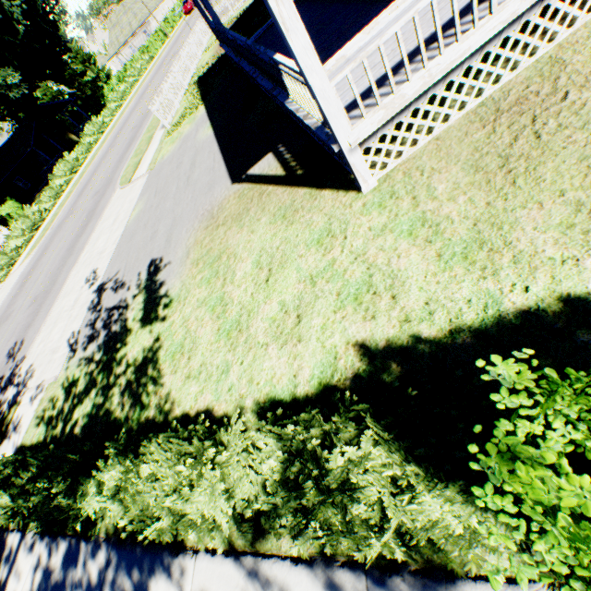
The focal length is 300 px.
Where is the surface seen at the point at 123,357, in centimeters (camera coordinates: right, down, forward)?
(-415, 150, 712)

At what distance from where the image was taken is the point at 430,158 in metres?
4.89

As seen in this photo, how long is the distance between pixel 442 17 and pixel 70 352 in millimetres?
11990

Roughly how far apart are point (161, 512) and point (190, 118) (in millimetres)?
16603

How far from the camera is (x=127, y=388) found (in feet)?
21.0

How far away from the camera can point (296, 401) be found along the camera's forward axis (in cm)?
406

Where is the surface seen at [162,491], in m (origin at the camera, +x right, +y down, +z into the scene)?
(-1.66, 2.46, 3.70)

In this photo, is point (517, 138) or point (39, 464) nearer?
point (517, 138)

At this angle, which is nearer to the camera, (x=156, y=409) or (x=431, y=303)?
(x=431, y=303)

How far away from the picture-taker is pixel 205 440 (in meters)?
3.84

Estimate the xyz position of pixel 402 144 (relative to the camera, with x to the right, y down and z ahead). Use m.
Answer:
(1.96, -2.77, 5.43)

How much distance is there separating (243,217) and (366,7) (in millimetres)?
5742

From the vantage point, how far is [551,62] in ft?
14.8

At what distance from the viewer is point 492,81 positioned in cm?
497

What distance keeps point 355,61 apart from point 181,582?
7.02 m

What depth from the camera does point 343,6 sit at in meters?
7.96

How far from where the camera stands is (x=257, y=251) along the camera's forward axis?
20.5 feet

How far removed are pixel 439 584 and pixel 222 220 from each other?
24.9ft

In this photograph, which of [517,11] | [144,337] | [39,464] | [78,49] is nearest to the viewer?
[517,11]

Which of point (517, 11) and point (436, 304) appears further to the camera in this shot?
point (517, 11)

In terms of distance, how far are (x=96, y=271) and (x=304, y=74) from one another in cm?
1078

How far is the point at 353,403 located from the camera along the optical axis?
10.5ft

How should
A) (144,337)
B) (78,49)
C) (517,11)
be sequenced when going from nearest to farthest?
1. (517,11)
2. (144,337)
3. (78,49)
